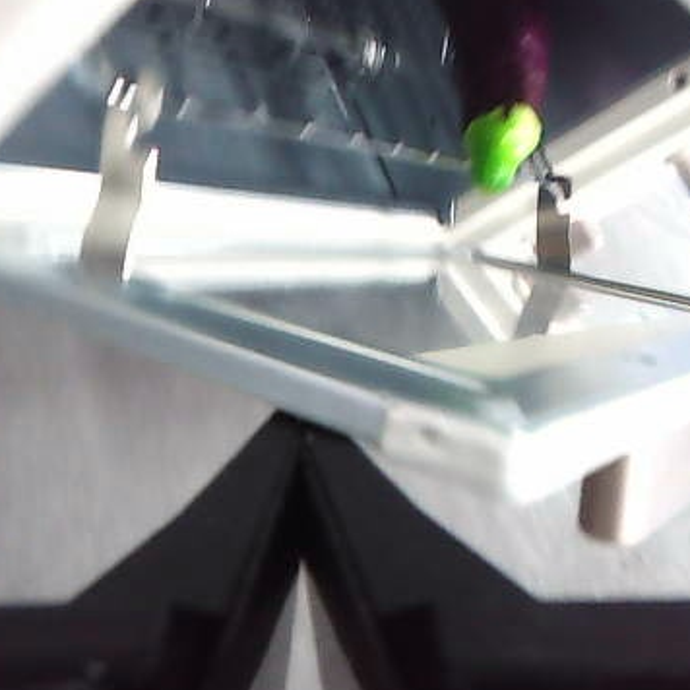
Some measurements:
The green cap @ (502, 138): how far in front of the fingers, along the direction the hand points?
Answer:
The approach depth from the fingertips to the green cap @ (502, 138) is about 16.6cm.
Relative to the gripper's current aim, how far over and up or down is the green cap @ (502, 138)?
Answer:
To line the gripper up with the green cap @ (502, 138), it should move 6.6cm right and 0.7cm up.
